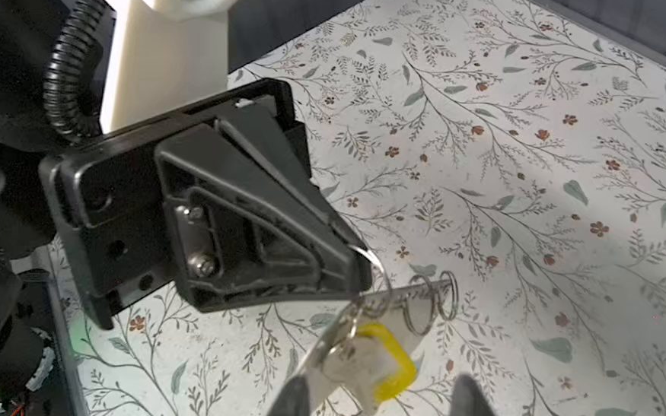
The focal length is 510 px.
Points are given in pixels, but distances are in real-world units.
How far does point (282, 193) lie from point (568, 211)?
42.5cm

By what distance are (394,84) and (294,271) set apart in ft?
1.753

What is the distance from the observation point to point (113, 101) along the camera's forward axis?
0.606ft

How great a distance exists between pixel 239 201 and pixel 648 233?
450 millimetres

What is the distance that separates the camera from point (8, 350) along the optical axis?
0.498 metres

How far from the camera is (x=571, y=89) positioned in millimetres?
596

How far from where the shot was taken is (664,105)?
0.551 meters

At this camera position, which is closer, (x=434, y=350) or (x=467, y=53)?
(x=434, y=350)

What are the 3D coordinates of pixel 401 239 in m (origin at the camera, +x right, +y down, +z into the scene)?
(0.073, 0.026, 0.534)

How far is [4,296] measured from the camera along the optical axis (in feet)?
1.549

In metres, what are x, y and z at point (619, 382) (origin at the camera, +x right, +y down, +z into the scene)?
(0.231, 0.127, 0.413)

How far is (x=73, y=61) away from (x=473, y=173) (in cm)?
44.4

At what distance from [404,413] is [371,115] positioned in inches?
13.21

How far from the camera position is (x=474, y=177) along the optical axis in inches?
21.85

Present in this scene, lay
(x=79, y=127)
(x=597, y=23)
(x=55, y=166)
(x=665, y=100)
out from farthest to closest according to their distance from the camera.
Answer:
(x=597, y=23) > (x=665, y=100) > (x=79, y=127) > (x=55, y=166)

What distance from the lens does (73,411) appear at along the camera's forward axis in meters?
0.515

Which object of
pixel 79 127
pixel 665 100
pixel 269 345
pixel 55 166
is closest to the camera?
pixel 55 166

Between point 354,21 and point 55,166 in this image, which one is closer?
point 55,166

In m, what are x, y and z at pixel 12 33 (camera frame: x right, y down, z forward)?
(-0.127, -0.067, 0.212)

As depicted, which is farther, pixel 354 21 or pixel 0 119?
pixel 354 21

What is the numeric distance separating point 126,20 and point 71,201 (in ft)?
0.191

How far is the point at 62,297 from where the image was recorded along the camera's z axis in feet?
1.942

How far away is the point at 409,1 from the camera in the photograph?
0.781 m
